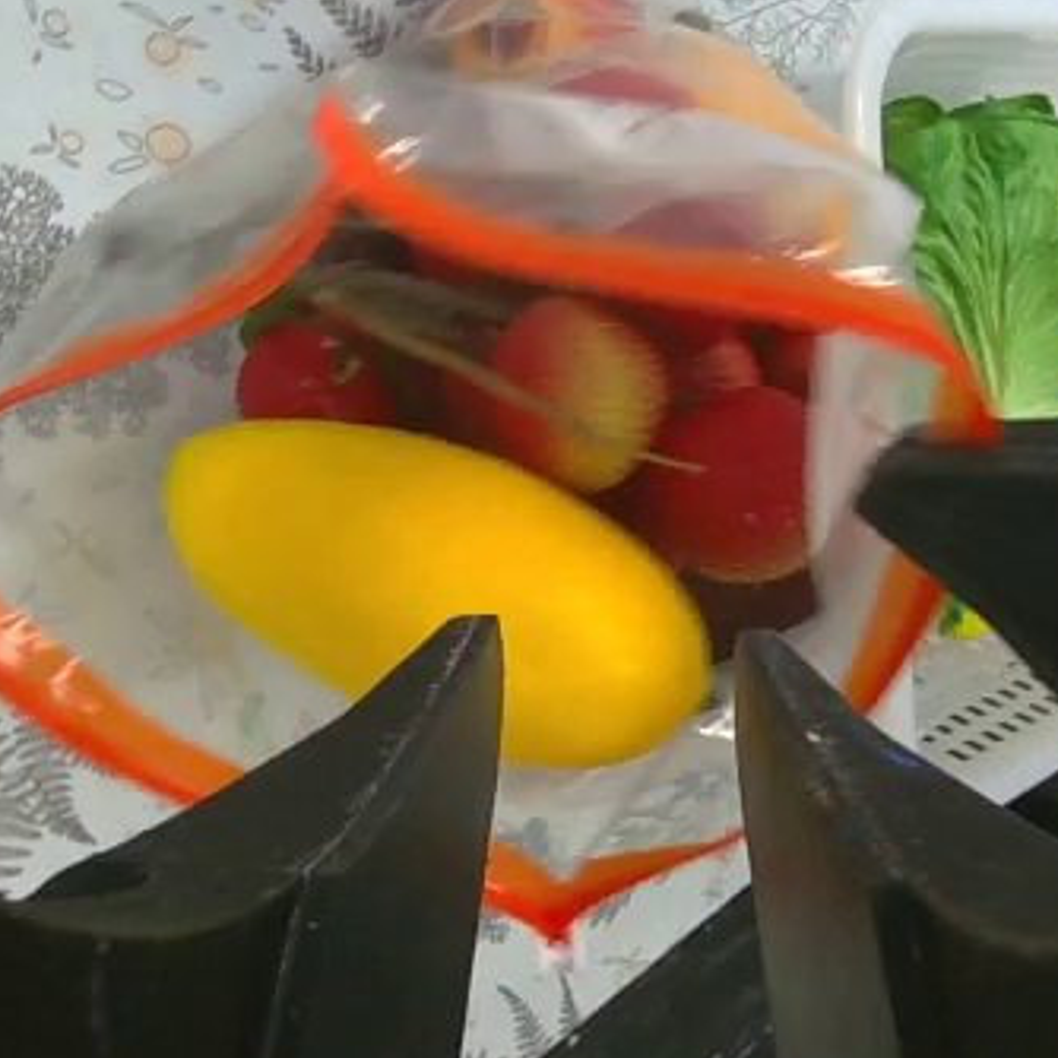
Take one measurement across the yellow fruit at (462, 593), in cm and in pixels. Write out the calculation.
True size ~ 11.5 cm
Edges: (168, 479), (705, 689)
Apparent size = sqrt((705 - 168)**2 + (689 - 479)**2) = 577 px
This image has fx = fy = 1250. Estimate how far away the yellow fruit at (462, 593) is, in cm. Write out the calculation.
Depth = focal length * true size / apparent size = 1250 * 11.5 / 577 = 24.9 cm
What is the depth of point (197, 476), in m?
0.247
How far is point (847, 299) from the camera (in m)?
0.172
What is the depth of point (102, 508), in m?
0.321
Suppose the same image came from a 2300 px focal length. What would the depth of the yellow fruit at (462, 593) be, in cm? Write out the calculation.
Depth = focal length * true size / apparent size = 2300 * 11.5 / 577 = 45.8 cm
